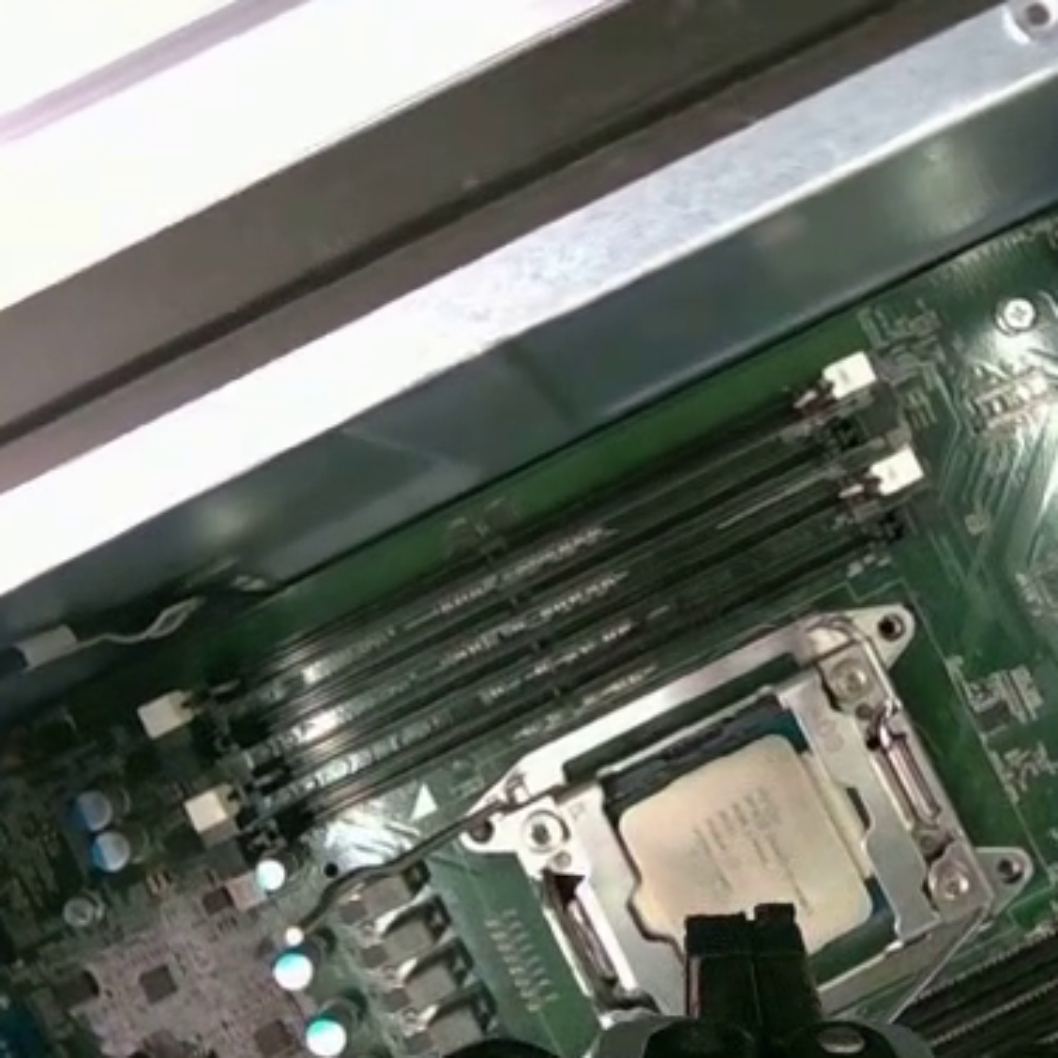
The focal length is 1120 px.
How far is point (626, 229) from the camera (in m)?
0.082
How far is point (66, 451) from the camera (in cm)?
8.1
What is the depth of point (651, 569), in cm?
22.9
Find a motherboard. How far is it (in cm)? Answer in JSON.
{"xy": [958, 634], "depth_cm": 23.1}
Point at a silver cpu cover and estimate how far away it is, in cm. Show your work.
Pixel: (772, 780)
Edge pixels: (563, 947), (928, 765)
Apparent size = sqrt((928 - 563)^2 + (947 - 765)^2) = 408 px
Real size: about 8.2 cm
Depth = focal length * real size / apparent size = 1120 * 8.2 / 408 = 22.5 cm
